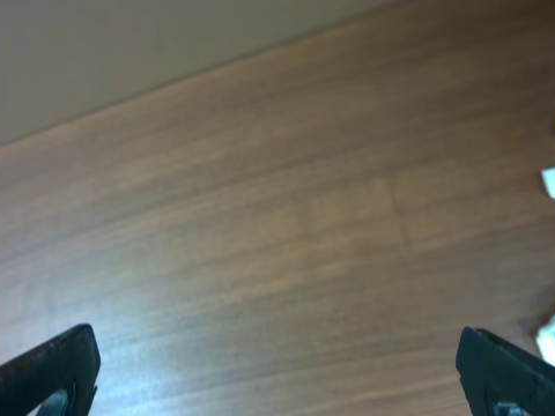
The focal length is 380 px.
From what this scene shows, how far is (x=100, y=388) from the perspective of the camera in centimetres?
40.8

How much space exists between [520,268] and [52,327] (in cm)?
52.6

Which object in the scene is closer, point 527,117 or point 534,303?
point 534,303

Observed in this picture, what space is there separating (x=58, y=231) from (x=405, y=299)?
0.465 metres

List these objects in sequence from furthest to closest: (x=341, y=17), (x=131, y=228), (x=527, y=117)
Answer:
1. (x=341, y=17)
2. (x=131, y=228)
3. (x=527, y=117)

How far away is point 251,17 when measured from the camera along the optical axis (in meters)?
0.539

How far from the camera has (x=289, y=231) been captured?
17.20 inches

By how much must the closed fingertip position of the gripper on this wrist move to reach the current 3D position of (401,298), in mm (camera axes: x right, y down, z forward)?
(122, 56, 277)

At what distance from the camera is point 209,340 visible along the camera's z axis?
0.401 m

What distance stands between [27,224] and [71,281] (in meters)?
0.140

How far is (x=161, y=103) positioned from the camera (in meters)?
0.598

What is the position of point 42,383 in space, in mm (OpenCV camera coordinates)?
(-46, 34, 74)

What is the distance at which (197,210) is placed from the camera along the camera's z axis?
48.3cm

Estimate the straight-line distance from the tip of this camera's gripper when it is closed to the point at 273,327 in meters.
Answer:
0.309

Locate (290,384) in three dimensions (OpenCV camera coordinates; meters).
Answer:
(0.013, 0.170, 0.361)

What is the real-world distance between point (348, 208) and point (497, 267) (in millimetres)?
162

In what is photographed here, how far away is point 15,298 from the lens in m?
0.492

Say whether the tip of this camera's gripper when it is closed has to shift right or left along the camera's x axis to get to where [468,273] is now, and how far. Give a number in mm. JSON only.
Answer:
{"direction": "right", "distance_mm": 188}

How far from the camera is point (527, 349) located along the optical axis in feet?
1.065

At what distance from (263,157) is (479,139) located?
26.4 cm

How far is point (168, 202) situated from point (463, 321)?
372 millimetres

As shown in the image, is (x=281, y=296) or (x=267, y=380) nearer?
(x=267, y=380)

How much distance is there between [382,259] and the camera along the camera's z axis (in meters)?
0.395

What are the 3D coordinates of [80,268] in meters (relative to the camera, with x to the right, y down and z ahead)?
(-0.254, 0.078, 0.488)

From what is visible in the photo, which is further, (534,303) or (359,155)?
(359,155)

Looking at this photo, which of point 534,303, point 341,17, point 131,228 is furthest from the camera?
point 341,17

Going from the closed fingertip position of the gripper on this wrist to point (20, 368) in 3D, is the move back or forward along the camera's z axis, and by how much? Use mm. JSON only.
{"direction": "back", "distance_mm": 26}
